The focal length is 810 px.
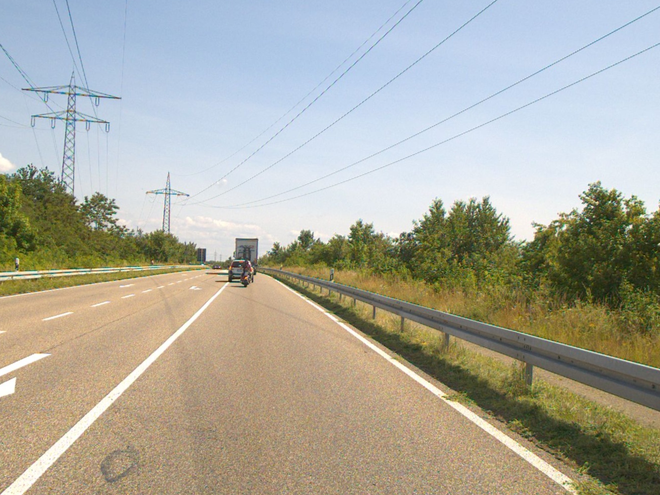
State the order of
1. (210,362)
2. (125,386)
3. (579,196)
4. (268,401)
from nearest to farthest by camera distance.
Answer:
(268,401) → (125,386) → (210,362) → (579,196)

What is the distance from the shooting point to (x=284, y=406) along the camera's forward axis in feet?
28.0

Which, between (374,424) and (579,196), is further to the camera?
(579,196)

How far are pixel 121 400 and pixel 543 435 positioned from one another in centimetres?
434

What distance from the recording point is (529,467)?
20.8 feet

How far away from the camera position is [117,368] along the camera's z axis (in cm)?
1103

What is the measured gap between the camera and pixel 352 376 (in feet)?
36.0

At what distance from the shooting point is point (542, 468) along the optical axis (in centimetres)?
630

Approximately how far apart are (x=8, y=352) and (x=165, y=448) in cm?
720

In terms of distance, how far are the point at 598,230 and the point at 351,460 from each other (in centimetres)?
1871

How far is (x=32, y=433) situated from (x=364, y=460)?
2893mm

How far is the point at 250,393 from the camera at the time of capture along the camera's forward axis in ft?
30.6

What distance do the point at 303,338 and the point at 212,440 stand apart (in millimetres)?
9352

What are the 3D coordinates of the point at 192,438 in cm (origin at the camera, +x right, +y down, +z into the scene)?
(-117, 155, 684)

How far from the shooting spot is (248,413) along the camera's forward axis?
815 cm

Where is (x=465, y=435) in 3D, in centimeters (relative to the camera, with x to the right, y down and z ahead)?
(120, 159, 724)

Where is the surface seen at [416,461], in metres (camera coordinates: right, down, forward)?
(0.67, 1.59, 6.36)

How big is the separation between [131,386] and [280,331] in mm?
8218

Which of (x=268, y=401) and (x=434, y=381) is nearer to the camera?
(x=268, y=401)

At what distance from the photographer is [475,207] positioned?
74.2m

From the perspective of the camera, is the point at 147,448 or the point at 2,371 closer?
the point at 147,448

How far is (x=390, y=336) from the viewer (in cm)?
1647

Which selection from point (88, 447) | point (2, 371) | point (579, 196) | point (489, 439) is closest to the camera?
point (88, 447)
